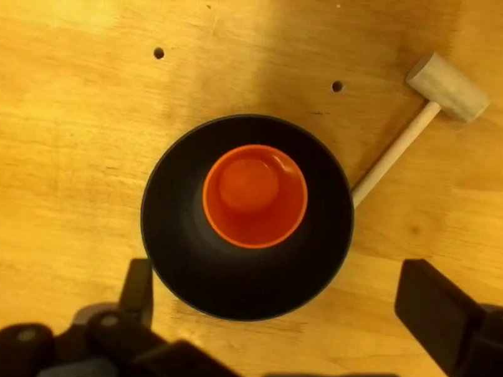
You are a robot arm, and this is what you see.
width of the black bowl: 0.172 meters.
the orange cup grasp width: 0.092 meters.
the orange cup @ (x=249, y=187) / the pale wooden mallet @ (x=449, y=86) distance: 0.181 meters.
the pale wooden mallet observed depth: 0.369 meters.
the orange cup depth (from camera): 0.427 meters.
